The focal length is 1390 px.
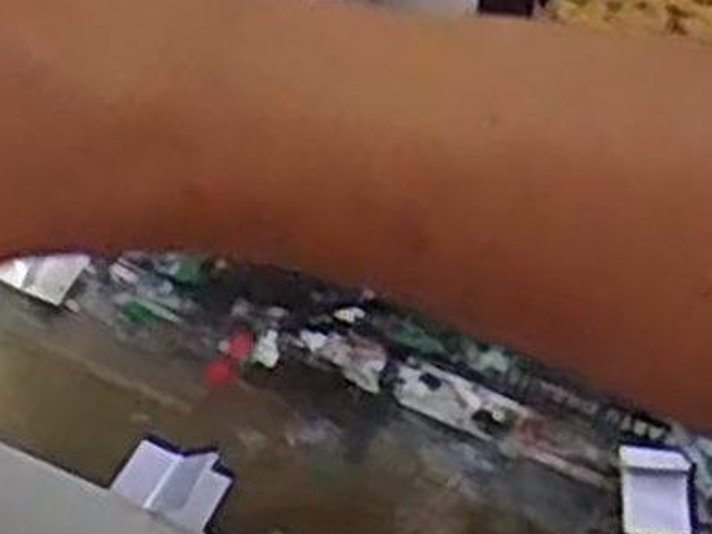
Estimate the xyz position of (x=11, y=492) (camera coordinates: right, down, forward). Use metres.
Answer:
(-0.133, 0.087, 0.542)

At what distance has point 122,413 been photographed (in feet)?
1.830

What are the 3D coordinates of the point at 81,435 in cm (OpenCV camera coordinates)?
(-11.0, 6.7, 56.0)

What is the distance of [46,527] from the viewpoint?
0.544m

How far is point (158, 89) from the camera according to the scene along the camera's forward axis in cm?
22.4

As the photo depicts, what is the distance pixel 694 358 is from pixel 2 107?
0.171m

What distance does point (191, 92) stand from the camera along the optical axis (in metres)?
0.228

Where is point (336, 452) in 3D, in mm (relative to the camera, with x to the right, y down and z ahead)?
(-8, 75, 567)

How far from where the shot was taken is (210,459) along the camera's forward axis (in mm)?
554

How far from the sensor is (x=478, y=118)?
26.0 centimetres

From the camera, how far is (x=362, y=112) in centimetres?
24.8

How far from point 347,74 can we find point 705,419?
14.4 cm

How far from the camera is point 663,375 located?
1.042 ft

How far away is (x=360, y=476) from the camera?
564mm

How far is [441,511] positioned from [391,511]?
0.065 ft
